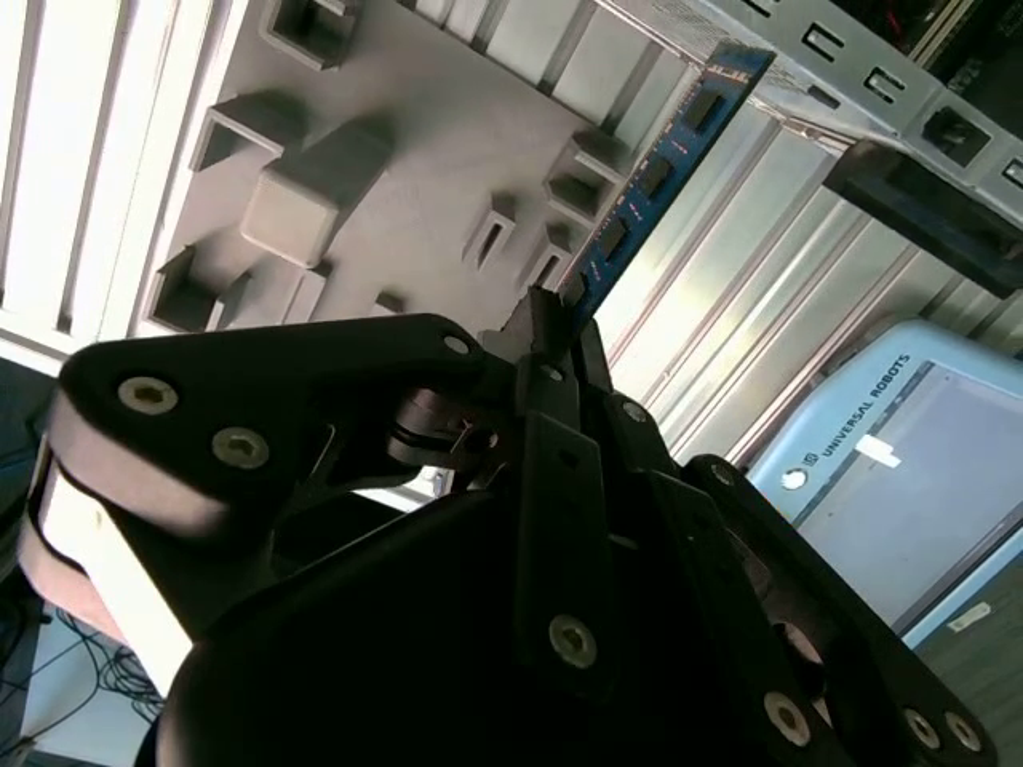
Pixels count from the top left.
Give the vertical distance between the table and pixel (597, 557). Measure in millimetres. 297 mm
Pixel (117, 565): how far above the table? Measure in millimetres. 304 mm
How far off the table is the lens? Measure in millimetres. 354 mm
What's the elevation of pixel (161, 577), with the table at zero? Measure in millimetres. 307 mm
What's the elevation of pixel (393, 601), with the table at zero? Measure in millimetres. 307 mm
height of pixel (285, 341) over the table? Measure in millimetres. 269 mm
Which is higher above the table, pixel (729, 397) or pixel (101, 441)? pixel (101, 441)
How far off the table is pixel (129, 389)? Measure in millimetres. 290 mm
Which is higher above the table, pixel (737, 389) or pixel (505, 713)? pixel (505, 713)
